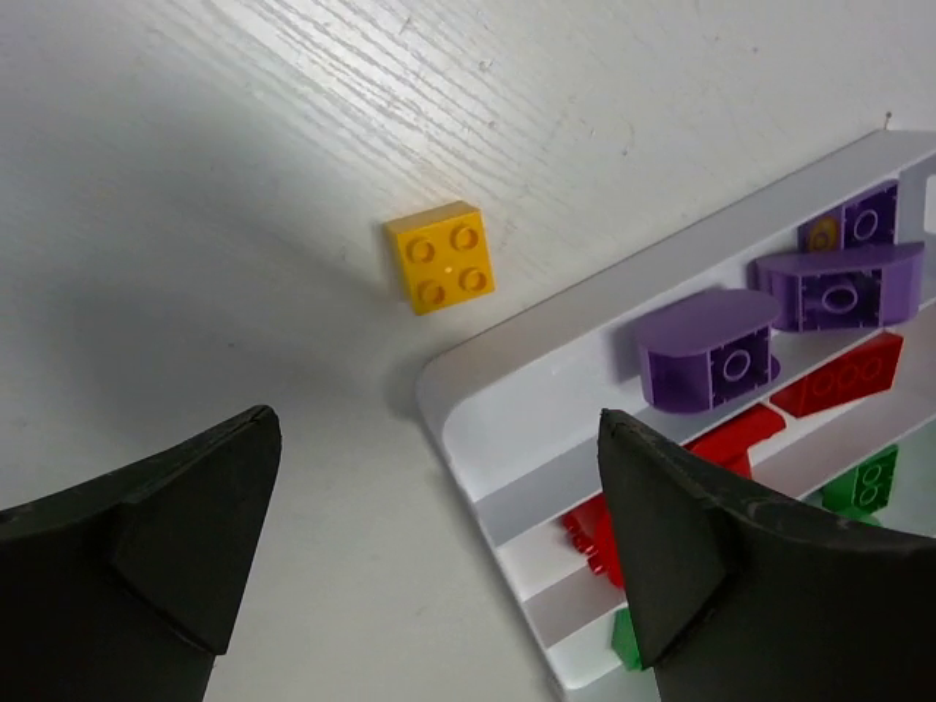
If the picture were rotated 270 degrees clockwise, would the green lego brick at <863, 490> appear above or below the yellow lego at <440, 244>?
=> Above.
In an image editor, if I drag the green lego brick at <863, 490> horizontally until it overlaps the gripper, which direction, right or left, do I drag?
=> Left.
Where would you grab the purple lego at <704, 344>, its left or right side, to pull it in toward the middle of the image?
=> Left.
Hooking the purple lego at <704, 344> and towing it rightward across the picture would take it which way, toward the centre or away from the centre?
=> Away from the centre.
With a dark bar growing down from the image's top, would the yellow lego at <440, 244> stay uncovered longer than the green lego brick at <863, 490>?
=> No.
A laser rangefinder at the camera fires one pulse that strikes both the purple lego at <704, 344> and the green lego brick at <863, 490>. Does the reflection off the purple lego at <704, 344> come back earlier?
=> Yes.
